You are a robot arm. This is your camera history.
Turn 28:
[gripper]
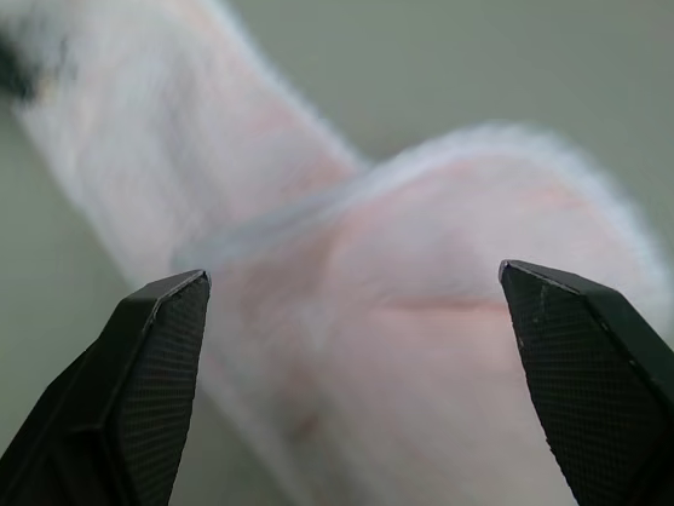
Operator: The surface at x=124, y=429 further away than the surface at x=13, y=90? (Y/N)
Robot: N.
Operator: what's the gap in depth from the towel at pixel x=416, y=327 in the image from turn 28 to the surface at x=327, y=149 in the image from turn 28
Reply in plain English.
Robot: By about 1.8 in.
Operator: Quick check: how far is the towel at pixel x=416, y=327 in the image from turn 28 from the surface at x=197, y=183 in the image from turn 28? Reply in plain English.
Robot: It's about 4.1 in.
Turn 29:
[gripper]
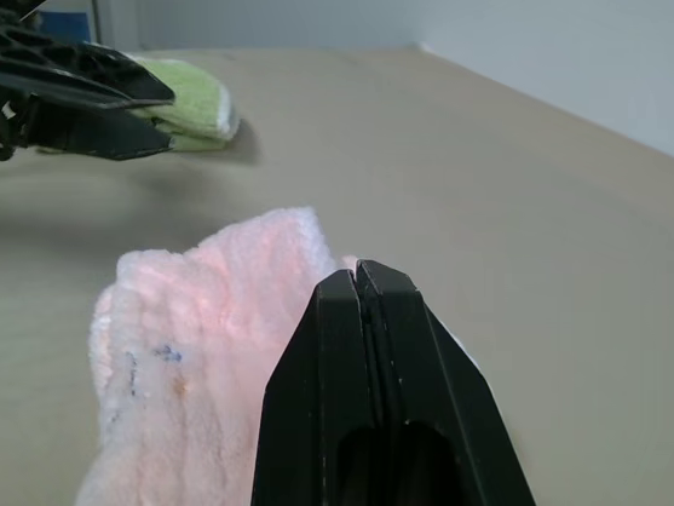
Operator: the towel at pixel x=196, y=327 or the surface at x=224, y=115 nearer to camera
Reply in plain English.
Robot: Pretty sure it's the towel at pixel x=196, y=327.
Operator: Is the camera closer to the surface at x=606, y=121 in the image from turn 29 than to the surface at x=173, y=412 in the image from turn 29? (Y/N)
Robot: N.
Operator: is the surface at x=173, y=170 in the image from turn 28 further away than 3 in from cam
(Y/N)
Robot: Y.
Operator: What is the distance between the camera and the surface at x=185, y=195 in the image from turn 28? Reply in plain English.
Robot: 7.5 in or so.
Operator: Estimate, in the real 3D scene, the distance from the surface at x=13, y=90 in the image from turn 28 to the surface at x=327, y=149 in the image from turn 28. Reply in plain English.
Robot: It's about 5.6 in.
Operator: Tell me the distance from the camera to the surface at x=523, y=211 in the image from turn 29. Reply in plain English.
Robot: Maybe 15.2 in.
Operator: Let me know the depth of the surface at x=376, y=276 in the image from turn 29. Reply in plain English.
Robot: About 3.3 in from the camera.
